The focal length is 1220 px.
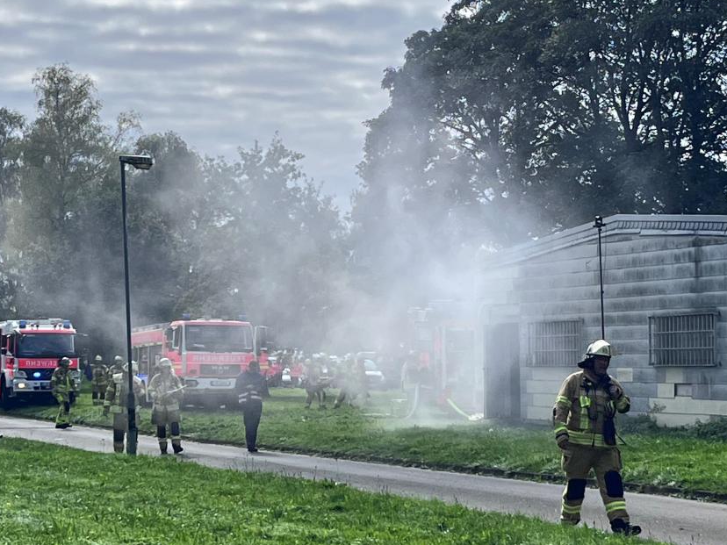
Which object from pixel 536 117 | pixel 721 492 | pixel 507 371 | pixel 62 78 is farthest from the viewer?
pixel 62 78

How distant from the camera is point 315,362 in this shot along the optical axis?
37.4 meters

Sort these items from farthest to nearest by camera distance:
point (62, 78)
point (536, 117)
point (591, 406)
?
point (62, 78), point (536, 117), point (591, 406)

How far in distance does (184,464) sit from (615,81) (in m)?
27.5

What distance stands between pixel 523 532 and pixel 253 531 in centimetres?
237

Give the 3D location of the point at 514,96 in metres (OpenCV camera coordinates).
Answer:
(5.29, -6.20, 42.88)

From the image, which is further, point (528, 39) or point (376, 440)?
point (528, 39)

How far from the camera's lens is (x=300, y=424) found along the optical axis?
28914 millimetres

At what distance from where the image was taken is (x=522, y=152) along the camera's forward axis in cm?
4304

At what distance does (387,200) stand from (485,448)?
3118cm

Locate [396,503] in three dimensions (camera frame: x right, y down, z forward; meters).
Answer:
(0.35, 2.43, 12.85)

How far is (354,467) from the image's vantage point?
1982cm

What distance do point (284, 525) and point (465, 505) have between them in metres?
2.88

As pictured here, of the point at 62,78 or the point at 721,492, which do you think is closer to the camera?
the point at 721,492

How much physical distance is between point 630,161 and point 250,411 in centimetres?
2061

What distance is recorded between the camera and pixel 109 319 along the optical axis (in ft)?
196

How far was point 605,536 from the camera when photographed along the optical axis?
10.5 metres

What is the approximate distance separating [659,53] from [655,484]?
26.7 metres

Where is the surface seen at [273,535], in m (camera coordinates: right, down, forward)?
(-0.78, 2.28, 10.57)

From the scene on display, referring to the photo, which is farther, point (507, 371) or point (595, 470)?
point (507, 371)

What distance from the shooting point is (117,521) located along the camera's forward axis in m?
11.4

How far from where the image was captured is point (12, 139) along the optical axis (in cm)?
7075

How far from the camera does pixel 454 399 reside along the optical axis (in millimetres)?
36494
